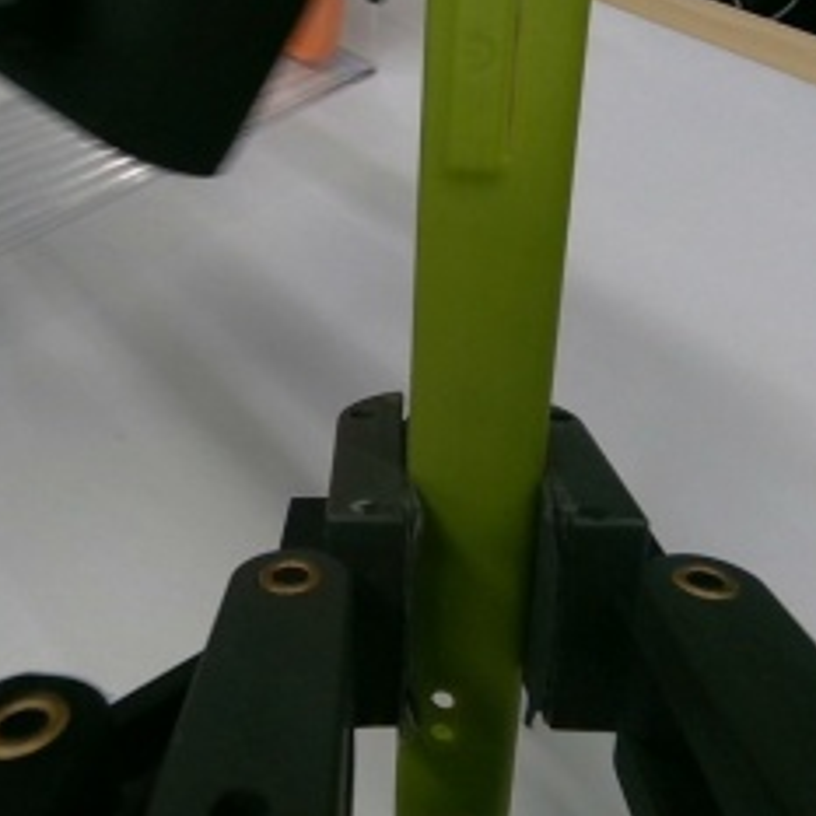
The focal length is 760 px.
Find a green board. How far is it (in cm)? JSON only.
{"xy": [506, 26], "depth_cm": 6.8}
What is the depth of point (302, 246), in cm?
26.7
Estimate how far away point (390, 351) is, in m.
0.235
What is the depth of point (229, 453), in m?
0.212
